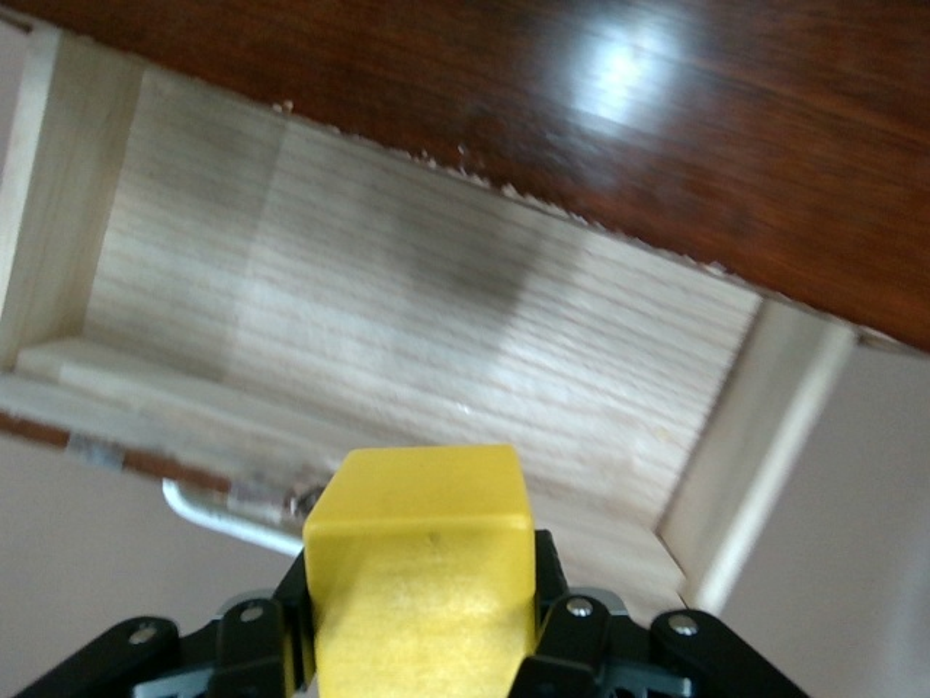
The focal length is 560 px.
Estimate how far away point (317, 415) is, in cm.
26.8
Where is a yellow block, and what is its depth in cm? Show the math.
Position in the image: (417, 534)
Edge pixels: (307, 572), (534, 572)
Span in pixels = 534 - 307 = 227 px
Real span: about 4.9 cm
Depth = focal length * real span / span in pixels = 560 * 4.9 / 227 = 12.1 cm
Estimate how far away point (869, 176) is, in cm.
17.1
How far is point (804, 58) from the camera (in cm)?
16.6
